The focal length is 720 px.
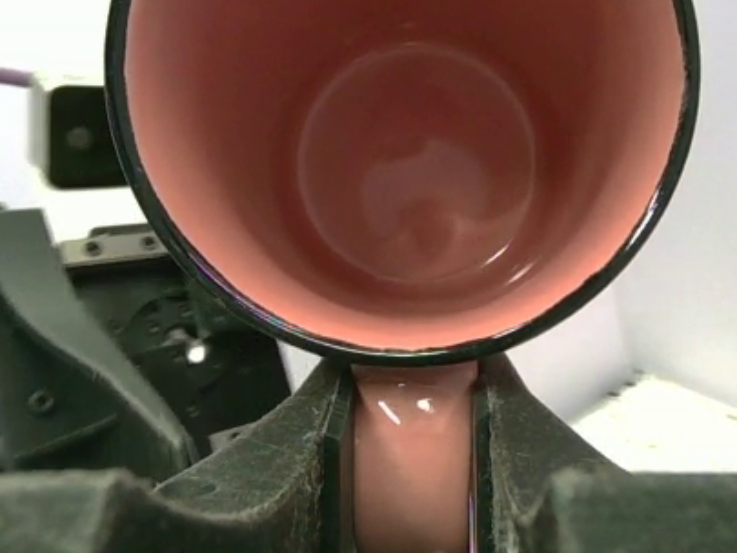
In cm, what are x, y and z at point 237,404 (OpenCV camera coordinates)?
(-4.8, 4.8, 27.5)

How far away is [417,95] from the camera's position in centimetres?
15.1

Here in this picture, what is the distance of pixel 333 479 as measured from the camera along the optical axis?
83mm

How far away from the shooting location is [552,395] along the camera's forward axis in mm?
982

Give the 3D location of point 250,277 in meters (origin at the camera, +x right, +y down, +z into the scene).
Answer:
(-0.018, 0.000, 0.114)

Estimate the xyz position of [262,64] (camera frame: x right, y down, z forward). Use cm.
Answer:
(-1.9, -3.9, 13.3)

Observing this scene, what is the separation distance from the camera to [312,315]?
11.4 centimetres

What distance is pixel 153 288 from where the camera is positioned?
28.0 centimetres

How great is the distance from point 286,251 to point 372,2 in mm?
51

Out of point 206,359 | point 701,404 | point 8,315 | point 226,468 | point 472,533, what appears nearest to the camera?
point 226,468

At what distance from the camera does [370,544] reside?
0.372 ft

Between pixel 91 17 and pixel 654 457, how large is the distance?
0.771 m

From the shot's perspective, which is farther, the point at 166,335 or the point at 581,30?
the point at 166,335

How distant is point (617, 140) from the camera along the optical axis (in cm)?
11.6

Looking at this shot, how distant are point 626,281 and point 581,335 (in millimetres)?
100

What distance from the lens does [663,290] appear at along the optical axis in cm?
87.6

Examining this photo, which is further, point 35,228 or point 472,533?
point 35,228

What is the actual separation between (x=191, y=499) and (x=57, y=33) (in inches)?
29.02

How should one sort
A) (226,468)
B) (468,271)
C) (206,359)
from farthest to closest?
(206,359)
(468,271)
(226,468)

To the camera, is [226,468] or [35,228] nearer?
[226,468]

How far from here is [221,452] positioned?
0.300 feet

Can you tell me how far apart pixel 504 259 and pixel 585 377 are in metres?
0.907

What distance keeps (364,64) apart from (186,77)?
4.5 centimetres
